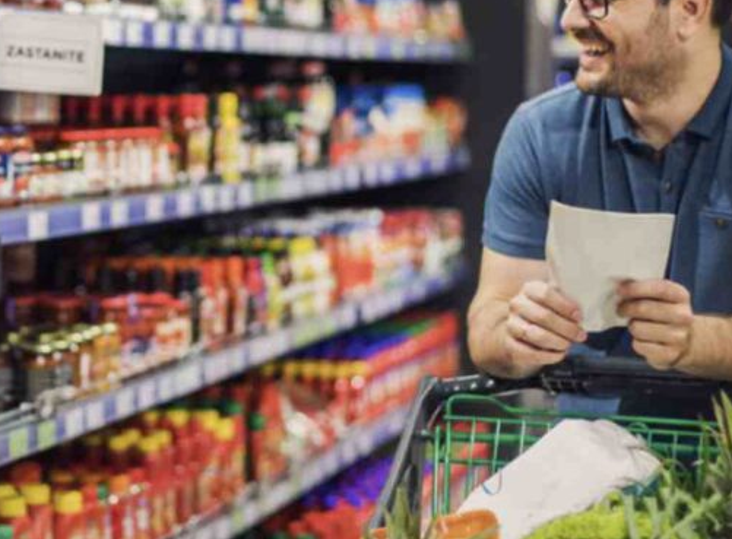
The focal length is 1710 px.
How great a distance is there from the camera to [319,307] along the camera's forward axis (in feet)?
18.1

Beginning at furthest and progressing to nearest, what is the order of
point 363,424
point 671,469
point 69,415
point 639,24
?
1. point 363,424
2. point 69,415
3. point 639,24
4. point 671,469

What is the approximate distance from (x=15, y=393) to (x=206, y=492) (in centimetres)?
96

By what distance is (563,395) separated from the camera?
267 cm

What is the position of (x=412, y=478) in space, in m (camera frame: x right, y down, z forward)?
(0.06, 0.28, 2.30)

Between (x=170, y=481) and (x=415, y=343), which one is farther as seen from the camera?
(x=415, y=343)

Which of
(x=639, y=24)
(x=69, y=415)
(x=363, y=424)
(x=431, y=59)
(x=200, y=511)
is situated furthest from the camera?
(x=431, y=59)

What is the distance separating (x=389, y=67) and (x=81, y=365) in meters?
3.57

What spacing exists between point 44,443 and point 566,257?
1876mm

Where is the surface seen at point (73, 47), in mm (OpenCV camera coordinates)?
(-640, -487, 3790)

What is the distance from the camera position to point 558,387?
97.7 inches

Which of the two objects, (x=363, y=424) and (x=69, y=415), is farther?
(x=363, y=424)

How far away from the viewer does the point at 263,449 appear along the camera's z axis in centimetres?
502

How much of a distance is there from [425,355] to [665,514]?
4.80 m

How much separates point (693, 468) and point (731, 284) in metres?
0.29

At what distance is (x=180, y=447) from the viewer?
4.47m

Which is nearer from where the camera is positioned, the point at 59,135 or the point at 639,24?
the point at 639,24

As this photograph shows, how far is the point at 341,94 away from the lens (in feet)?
20.4

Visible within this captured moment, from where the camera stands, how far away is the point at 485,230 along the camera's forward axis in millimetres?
2839

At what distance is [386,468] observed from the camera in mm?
6178

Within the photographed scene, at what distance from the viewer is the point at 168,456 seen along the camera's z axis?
4.39 metres

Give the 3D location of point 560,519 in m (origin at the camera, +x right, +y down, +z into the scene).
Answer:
(0.22, 0.29, 1.96)

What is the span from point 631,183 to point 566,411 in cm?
39
